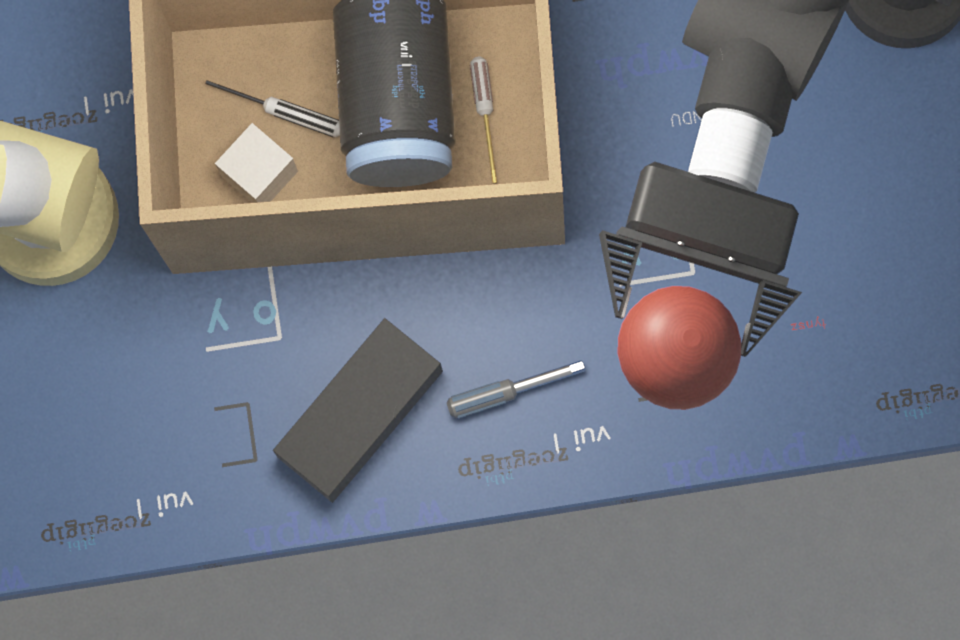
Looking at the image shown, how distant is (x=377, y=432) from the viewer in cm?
225.5

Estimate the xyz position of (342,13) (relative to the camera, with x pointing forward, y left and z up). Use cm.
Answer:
(222.0, 10.0, 22.4)

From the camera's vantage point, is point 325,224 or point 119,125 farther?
point 119,125

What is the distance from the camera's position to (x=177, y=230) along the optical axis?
218.2 cm

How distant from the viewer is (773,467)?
2275mm

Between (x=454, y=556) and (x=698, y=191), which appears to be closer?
(x=698, y=191)

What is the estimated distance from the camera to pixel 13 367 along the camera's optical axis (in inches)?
91.02

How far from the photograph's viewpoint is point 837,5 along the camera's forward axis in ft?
6.327

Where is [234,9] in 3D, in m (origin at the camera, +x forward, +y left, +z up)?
(2.310, 0.186, 0.236)

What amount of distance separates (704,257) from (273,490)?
499 millimetres

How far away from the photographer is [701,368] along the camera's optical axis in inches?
73.90

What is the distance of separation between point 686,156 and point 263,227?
0.346 metres

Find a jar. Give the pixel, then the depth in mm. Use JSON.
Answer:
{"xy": [394, 90], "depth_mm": 2188}

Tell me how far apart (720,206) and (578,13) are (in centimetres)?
46.3

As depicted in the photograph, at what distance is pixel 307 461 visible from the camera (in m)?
2.252

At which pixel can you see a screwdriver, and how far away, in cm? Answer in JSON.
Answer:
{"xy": [505, 391], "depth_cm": 227.7}

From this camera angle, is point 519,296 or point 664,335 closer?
point 664,335

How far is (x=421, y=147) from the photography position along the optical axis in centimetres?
218.5

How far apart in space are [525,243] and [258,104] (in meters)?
0.235
